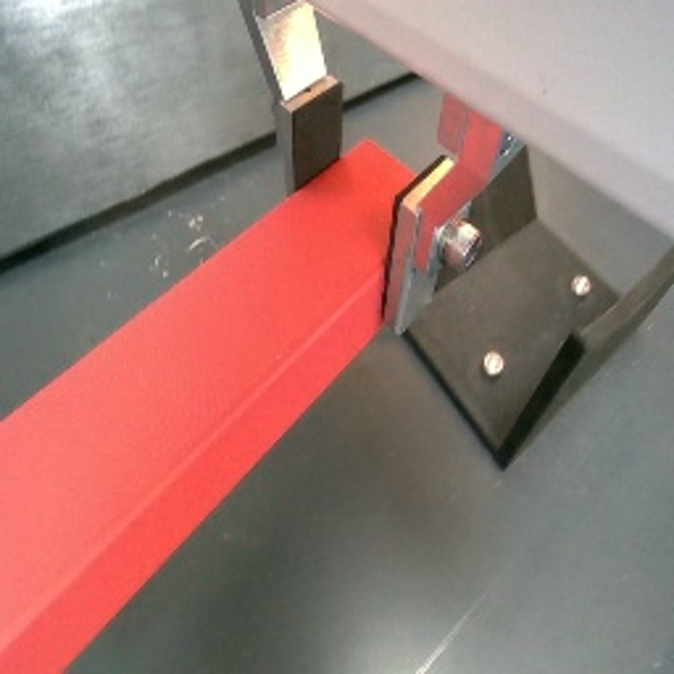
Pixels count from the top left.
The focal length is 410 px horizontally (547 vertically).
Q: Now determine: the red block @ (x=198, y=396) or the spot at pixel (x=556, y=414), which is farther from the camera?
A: The spot at pixel (x=556, y=414)
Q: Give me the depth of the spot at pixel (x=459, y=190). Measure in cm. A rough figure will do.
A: 12 cm
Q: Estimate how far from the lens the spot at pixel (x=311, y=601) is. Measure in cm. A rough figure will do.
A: 17 cm
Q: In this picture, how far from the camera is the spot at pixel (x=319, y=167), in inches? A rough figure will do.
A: 6 in
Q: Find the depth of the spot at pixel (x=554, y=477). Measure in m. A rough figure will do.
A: 0.19 m
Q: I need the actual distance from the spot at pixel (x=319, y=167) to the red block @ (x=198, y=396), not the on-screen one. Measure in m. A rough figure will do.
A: 0.08 m
